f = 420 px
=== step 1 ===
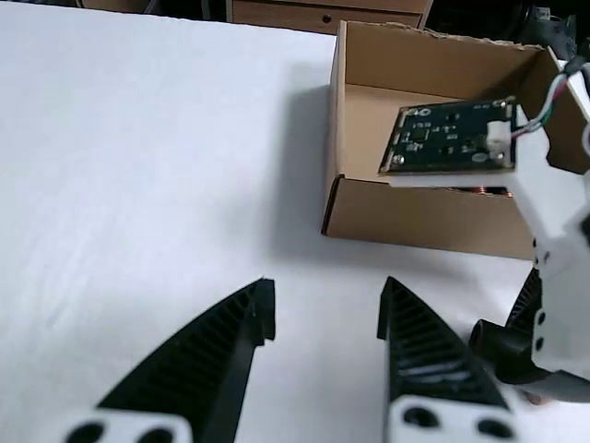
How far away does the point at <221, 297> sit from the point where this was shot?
219 millimetres
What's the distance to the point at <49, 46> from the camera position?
351 millimetres
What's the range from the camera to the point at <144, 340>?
201 millimetres
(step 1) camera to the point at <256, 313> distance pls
122 millimetres
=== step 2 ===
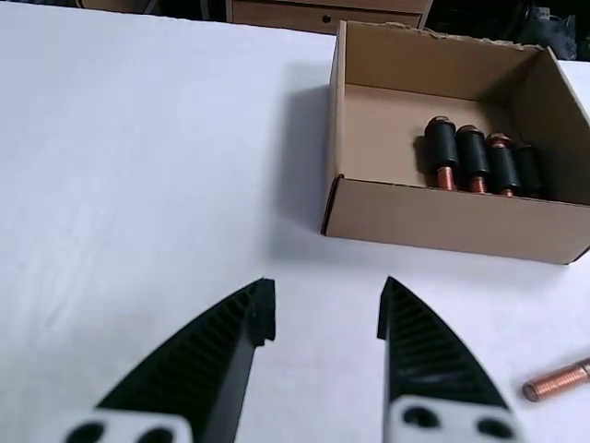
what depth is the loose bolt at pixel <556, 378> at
204 millimetres
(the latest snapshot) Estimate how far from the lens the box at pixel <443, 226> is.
234 millimetres
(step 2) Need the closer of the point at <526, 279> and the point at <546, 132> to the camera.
the point at <526, 279>
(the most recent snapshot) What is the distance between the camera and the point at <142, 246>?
235 millimetres
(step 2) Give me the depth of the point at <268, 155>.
292 millimetres
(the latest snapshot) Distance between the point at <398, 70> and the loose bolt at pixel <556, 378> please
244 millimetres
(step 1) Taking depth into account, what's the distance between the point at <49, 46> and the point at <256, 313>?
348 millimetres
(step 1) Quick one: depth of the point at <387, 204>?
221 millimetres
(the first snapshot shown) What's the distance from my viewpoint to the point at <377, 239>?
250 millimetres
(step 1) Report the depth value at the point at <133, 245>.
235 millimetres
